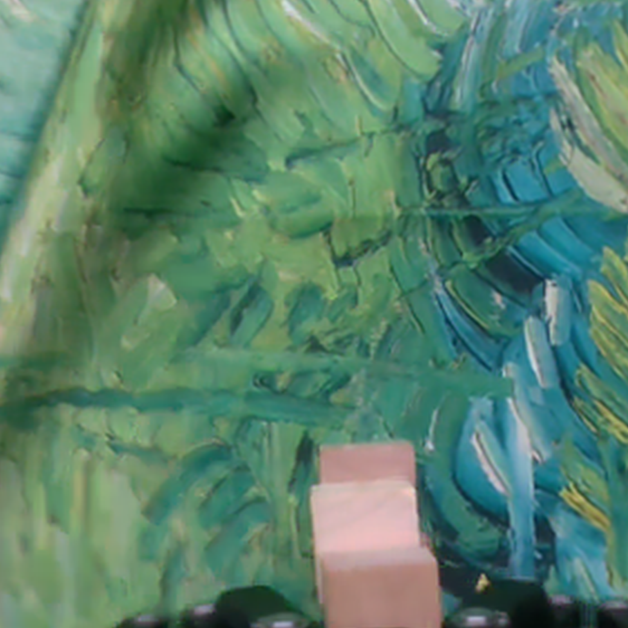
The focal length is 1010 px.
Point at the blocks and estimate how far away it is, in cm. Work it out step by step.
Location: (374, 533)
Edge pixels: (313, 545), (424, 536)
Span in the image = √((424 - 313)² + (545 - 536)²) = 111 px
Actual span ≈ 3.1 cm
Depth = focal length · actual span / span in the image = 1010 · 3.1 / 111 = 28.2 cm
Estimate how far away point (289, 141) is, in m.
0.35
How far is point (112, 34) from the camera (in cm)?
33.0
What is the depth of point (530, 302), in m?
0.36
